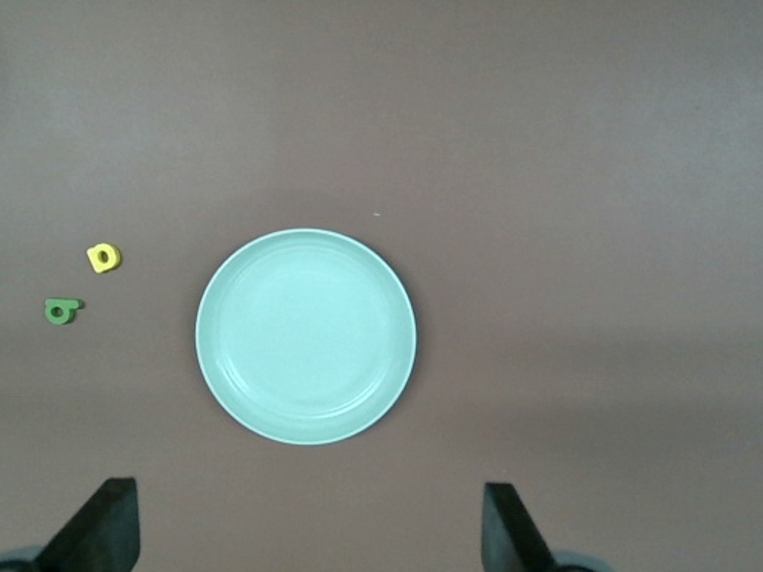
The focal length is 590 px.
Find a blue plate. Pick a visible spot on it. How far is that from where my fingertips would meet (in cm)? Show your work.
Where the fingertips would meet: pixel (315, 495), depth ~ 16.4 cm
Blue plate: pixel (305, 323), depth ~ 54.6 cm
Forward = object depth - fingertip depth = 54.6 - 16.4 = 38.2 cm
Right of the fingertips ~ -3.4 cm
Down from the fingertips ~ -2.1 cm
Total distance = sqrt(forward**2 + right**2 + down**2) = sqrt(38.2**2 + (-3.4)**2 + (-2.1)**2) = 38.4 cm
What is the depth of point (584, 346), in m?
0.544
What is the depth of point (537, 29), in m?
0.513
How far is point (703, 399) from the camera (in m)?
0.546
